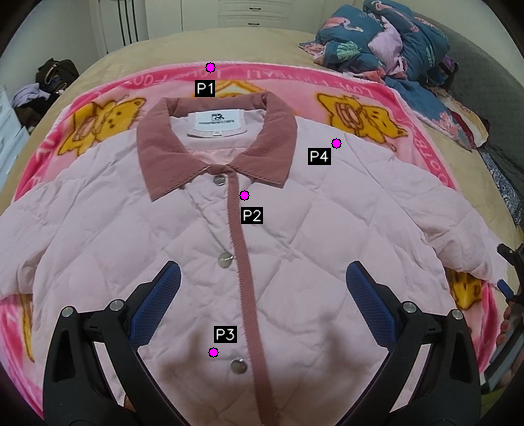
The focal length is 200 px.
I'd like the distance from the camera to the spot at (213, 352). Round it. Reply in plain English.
Depth: 5 in.

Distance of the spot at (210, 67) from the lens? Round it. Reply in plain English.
Estimated at 17 in.

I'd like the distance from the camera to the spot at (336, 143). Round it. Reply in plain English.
About 11 in.

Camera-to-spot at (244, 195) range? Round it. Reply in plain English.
It's about 9 in away.

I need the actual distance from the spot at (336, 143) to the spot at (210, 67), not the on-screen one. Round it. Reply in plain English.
16 in or so.

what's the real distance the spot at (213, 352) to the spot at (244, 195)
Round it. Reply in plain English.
It's about 6 in.

